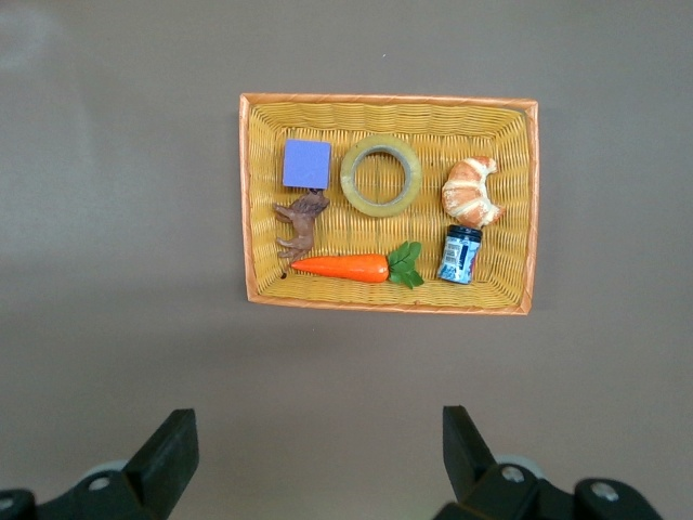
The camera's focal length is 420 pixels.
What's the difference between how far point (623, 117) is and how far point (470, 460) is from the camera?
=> 18.9 inches
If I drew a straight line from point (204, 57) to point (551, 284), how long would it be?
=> 24.3 inches
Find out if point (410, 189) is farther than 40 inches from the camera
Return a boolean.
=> false
